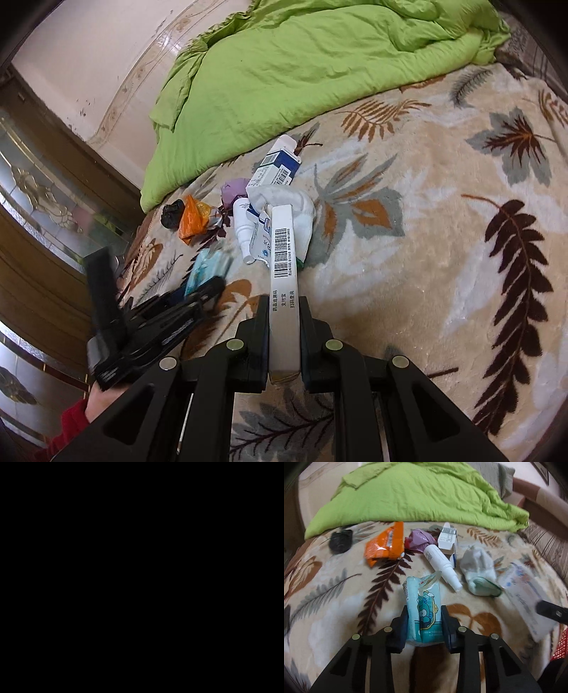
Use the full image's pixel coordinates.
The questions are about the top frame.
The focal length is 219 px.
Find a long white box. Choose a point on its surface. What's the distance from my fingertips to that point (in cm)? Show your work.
Where the fingertips would meet: at (282, 306), depth ≈ 12.9 cm
Long white box: at (284, 284), depth ≈ 11.3 cm
Ahead = object depth - fingertip depth = 11.3 - 12.9 = -1.6 cm
Right of the fingertips ≈ 0.1 cm
Down from the fingertips ≈ -1.6 cm
Total distance = √(ahead² + right² + down²) = √((-1.6)² + 0.1² + (-1.6)²) = 2.3 cm
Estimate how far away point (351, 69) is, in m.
0.324
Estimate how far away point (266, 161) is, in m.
0.300
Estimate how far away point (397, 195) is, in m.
0.178
